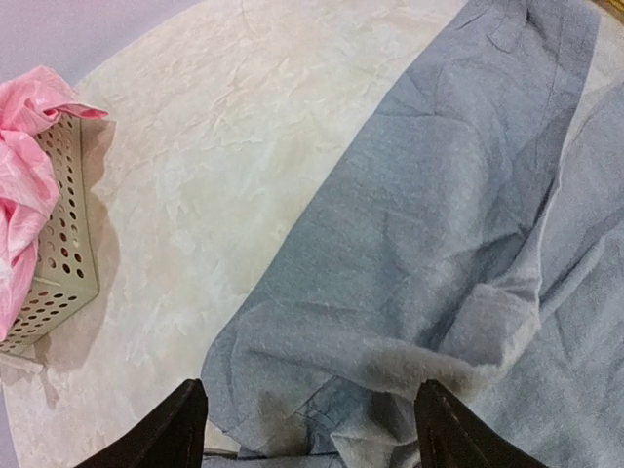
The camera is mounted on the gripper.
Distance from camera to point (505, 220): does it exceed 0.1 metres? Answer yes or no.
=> yes
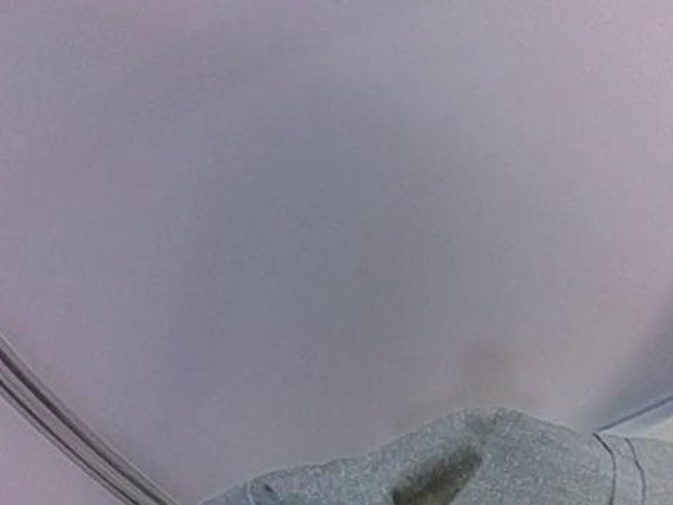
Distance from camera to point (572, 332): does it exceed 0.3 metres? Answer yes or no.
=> yes
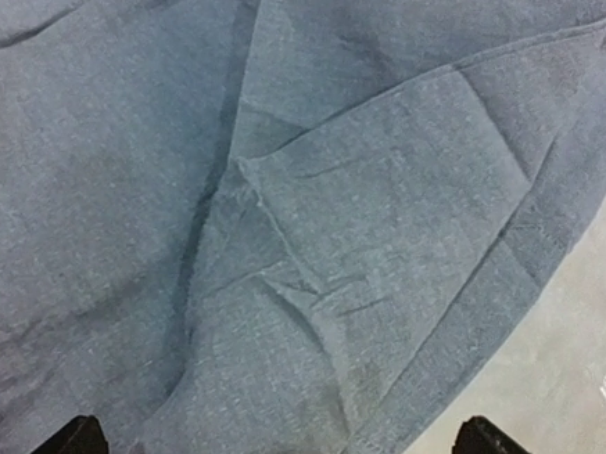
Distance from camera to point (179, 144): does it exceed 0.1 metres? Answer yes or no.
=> yes
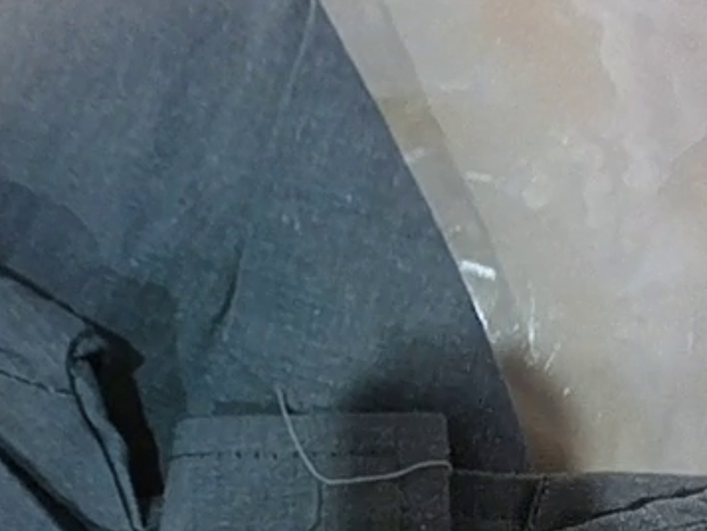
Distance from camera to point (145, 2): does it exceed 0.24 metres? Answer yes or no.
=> no
